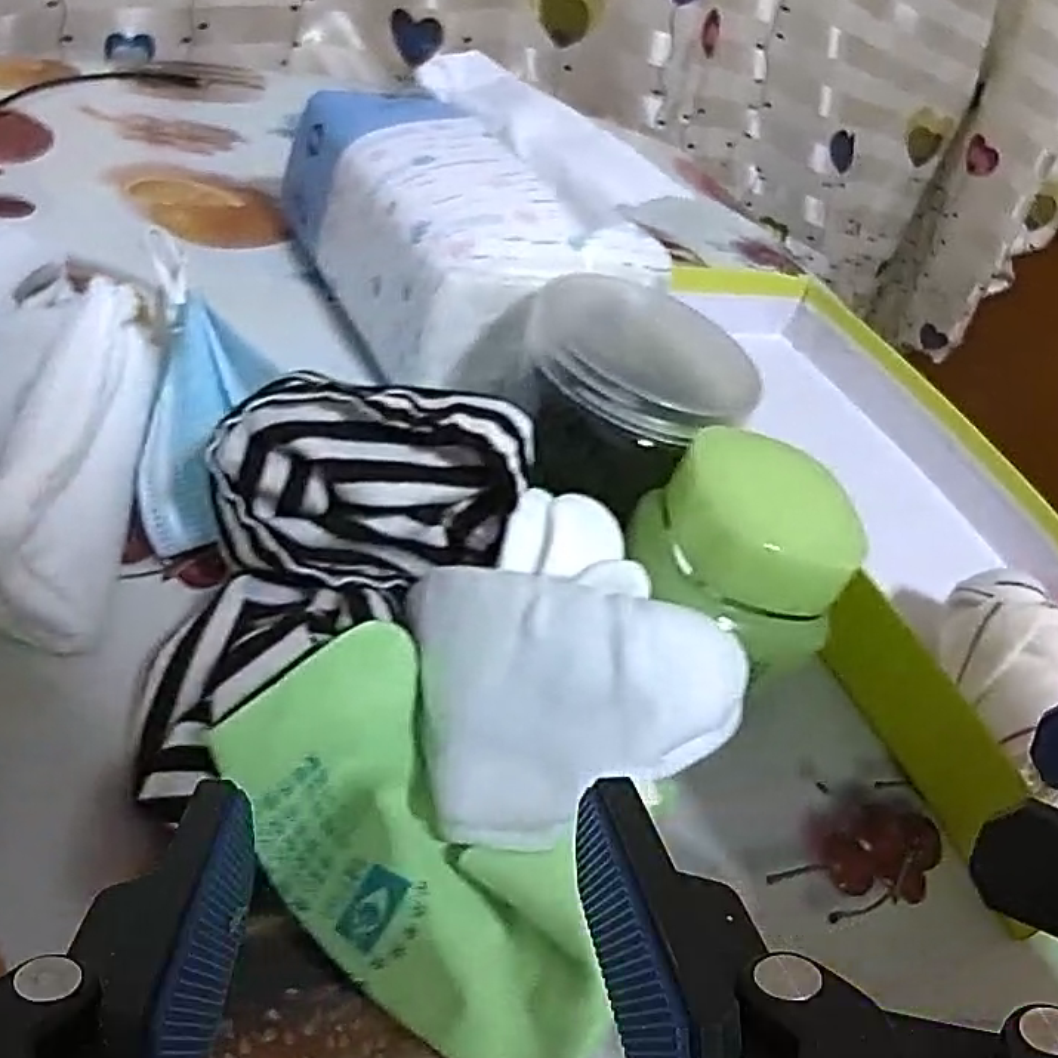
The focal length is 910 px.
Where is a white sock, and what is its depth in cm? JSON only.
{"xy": [561, 703], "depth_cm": 17.1}
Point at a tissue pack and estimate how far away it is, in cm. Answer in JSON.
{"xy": [457, 230], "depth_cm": 25.2}
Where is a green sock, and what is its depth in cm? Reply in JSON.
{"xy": [398, 866], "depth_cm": 17.4}
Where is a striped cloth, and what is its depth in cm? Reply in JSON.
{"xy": [369, 496], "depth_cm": 19.5}
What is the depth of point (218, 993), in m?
0.091
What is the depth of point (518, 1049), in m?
0.155
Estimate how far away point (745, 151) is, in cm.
81.4
